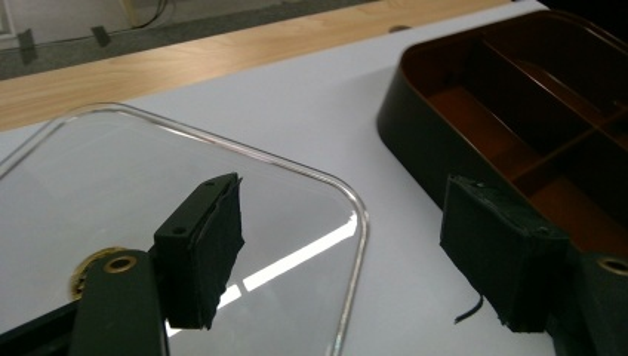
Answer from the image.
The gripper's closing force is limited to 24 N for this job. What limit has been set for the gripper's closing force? The gripper's closing force is limited to 24 N.
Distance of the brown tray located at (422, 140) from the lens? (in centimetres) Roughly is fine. Estimated at 24 centimeters.
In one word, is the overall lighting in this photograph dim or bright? Dim
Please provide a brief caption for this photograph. Open gripper above a clear lid and a compartmented box
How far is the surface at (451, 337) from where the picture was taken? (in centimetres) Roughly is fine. 20 centimeters.
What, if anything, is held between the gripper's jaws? The gripper is not holding anything between its jaws.
